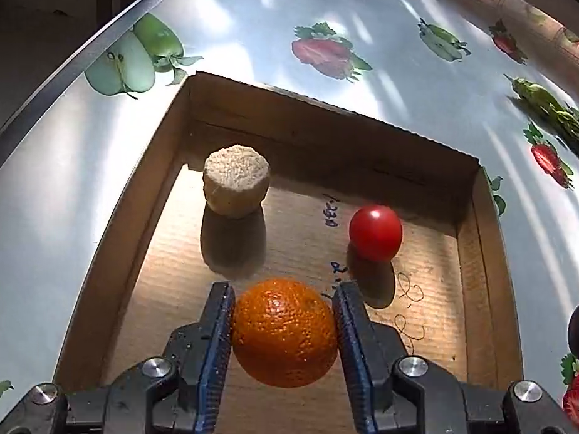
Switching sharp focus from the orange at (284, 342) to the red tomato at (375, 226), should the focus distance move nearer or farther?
farther
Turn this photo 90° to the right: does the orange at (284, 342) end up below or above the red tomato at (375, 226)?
above
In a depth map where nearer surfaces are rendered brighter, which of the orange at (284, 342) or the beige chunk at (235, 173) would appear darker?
the beige chunk
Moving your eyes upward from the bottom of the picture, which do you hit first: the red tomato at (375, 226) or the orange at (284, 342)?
the orange
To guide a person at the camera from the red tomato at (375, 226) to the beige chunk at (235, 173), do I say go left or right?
left
